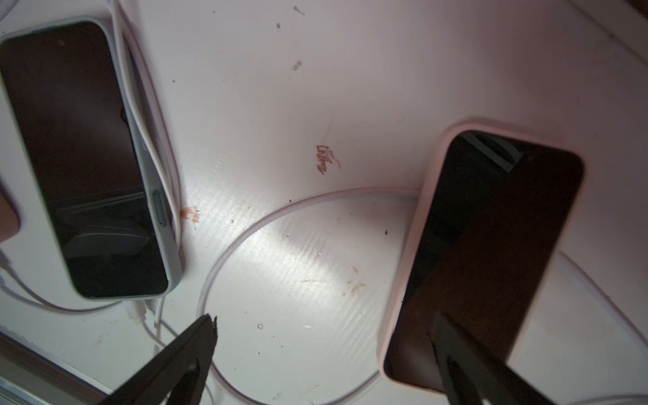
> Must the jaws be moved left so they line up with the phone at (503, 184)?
No.
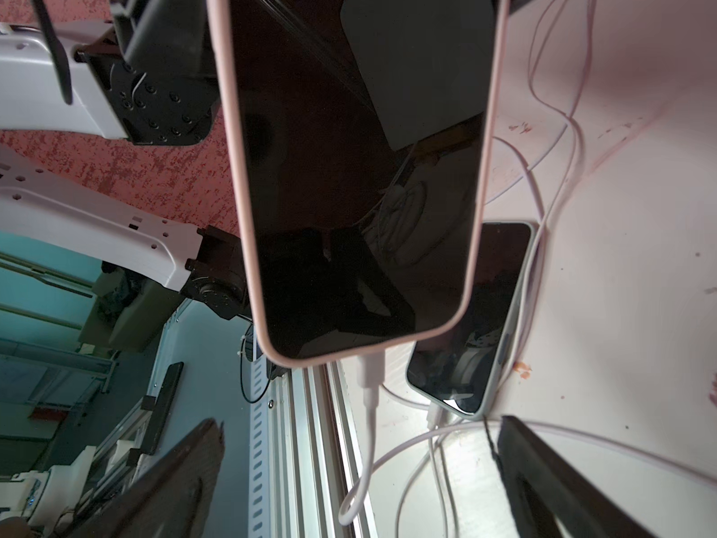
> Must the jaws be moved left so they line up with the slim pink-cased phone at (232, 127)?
Yes.
